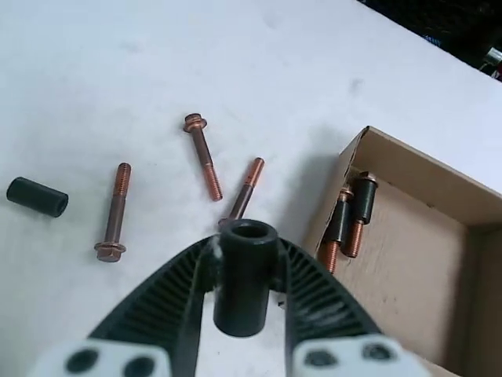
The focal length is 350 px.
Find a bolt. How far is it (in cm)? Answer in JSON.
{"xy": [194, 122], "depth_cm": 29.0}
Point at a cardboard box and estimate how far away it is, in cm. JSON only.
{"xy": [424, 275], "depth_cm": 29.9}
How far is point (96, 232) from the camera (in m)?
0.254
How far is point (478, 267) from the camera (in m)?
0.308
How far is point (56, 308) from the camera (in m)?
0.231
